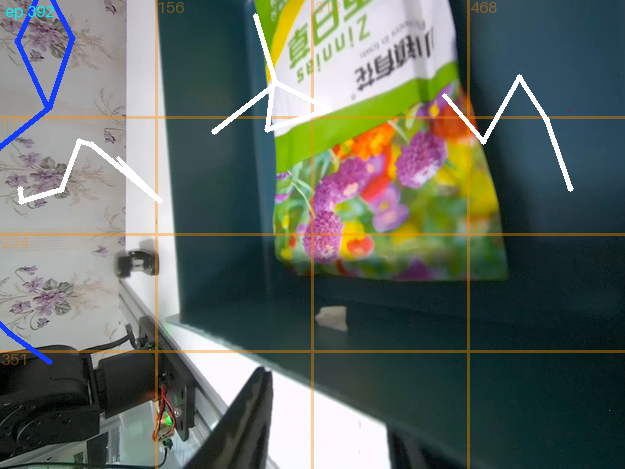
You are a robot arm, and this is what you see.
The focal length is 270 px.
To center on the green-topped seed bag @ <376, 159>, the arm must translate right.
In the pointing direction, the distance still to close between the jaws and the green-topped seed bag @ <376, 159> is 5.2 cm.
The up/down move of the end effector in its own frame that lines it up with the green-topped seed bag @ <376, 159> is 6.2 cm up.
